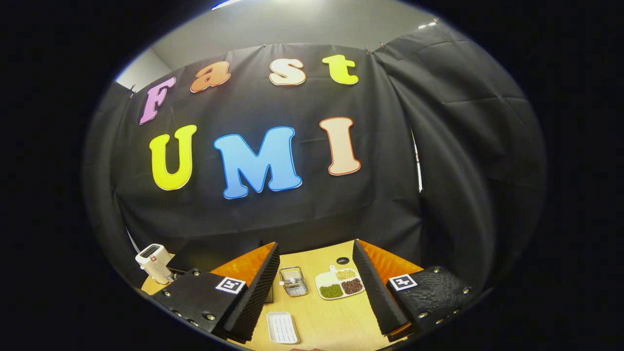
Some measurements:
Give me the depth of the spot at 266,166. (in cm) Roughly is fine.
About 64 centimeters

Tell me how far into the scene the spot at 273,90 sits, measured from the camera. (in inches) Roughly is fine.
About 24 inches

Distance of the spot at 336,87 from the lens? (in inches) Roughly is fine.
About 26 inches

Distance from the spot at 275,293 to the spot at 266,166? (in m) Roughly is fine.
About 0.57 meters

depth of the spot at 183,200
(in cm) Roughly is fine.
About 53 centimeters

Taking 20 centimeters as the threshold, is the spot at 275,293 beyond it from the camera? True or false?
True

